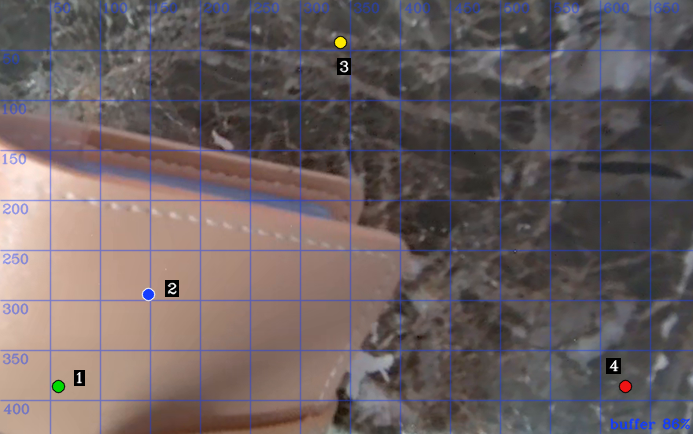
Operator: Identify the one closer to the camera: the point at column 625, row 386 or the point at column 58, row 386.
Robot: the point at column 58, row 386
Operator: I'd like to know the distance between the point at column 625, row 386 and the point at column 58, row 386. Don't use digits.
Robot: eleven centimetres
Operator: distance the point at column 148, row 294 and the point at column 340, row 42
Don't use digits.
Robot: seven centimetres
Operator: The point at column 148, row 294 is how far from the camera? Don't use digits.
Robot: eight centimetres
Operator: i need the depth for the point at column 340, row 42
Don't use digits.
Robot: twelve centimetres
